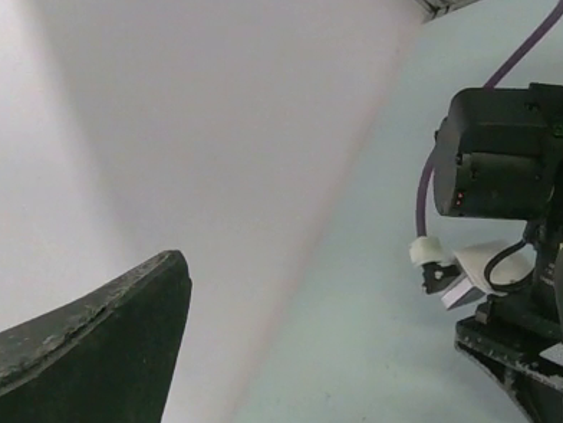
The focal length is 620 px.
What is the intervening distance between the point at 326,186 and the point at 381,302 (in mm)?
267

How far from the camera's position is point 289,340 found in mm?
795

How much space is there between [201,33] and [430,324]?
18.93 inches

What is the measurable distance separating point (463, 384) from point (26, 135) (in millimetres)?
536

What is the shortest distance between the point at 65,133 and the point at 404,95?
17.71 inches

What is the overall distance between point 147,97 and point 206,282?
243 mm

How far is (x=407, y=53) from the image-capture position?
3.083ft

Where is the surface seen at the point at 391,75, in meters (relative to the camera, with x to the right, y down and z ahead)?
(0.175, -0.215, 0.959)

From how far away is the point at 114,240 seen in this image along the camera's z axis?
770mm

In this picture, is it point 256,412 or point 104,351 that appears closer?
point 104,351

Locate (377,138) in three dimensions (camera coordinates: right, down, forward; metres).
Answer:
(0.140, -0.105, 0.883)

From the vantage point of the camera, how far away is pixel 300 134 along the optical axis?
884mm

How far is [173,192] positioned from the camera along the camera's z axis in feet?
2.633

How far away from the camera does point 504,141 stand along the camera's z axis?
294 millimetres

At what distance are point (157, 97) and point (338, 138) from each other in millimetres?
264

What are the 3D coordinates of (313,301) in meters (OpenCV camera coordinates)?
(0.044, 0.114, 0.796)

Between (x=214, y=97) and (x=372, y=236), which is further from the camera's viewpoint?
(x=214, y=97)

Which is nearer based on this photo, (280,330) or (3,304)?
(3,304)

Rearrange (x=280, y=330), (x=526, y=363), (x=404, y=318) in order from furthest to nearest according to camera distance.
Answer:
1. (x=280, y=330)
2. (x=404, y=318)
3. (x=526, y=363)

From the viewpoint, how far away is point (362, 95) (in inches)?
36.76

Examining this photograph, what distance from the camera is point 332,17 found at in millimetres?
914

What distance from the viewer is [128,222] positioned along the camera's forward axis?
0.777 meters

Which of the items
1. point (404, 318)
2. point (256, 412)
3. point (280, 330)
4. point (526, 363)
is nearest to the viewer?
point (526, 363)
